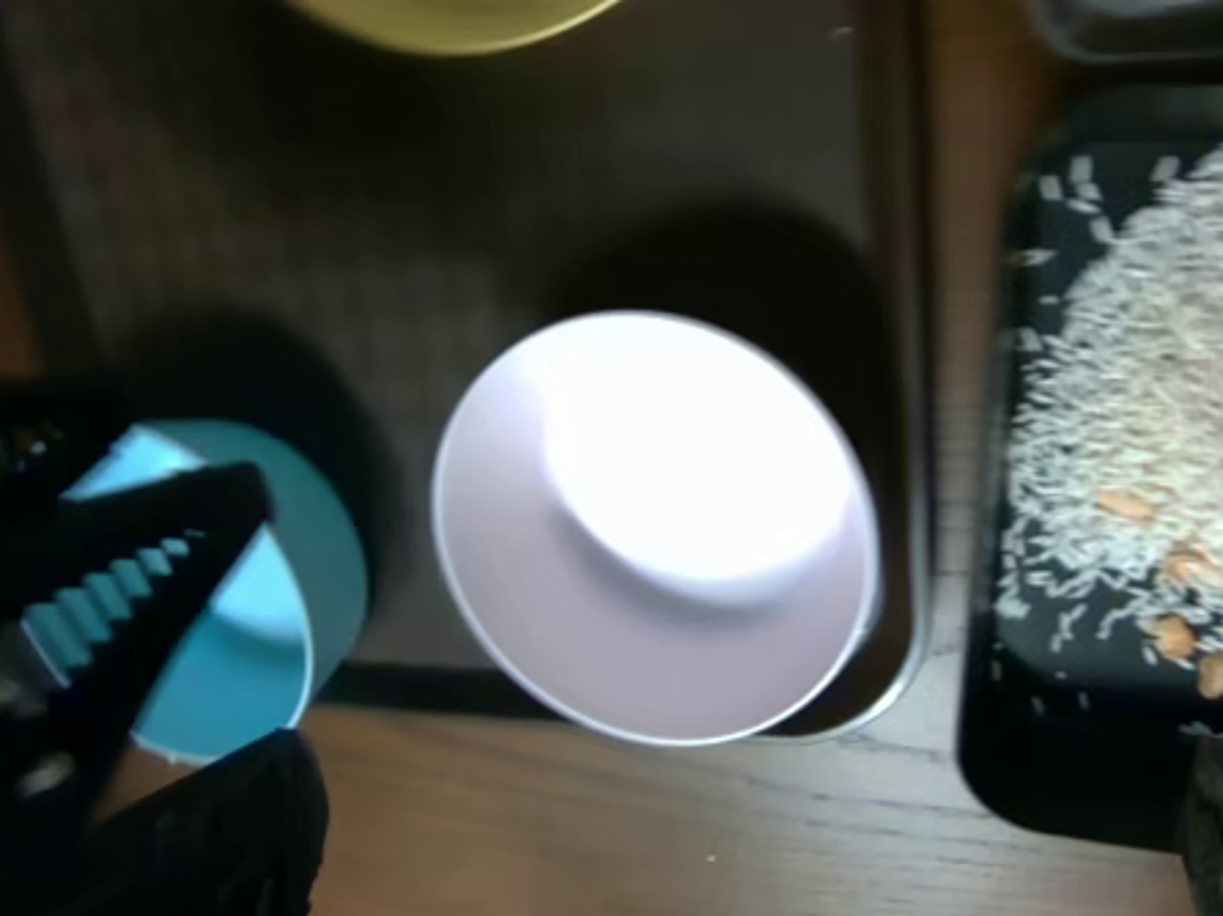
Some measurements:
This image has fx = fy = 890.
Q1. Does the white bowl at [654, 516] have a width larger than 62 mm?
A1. Yes

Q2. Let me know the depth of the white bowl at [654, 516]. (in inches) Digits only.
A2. 10.8

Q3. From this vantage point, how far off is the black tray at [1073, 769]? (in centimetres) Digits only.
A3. 26.1

